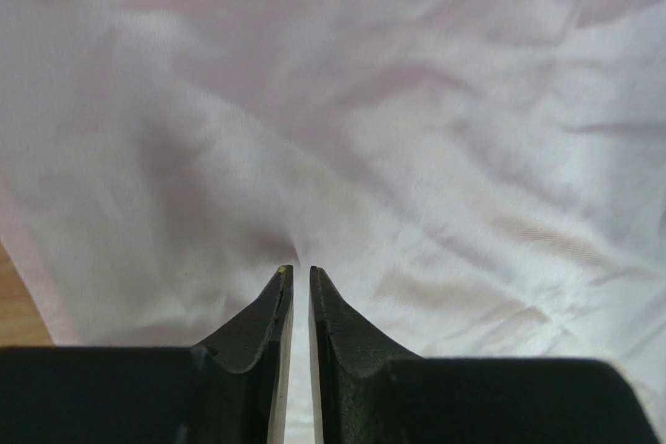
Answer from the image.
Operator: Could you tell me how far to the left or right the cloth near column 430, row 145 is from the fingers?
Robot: right by 2.1in
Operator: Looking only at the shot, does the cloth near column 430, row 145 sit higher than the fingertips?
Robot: yes
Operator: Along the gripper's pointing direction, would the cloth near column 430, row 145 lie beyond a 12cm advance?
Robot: no
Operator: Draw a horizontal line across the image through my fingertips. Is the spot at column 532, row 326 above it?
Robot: no
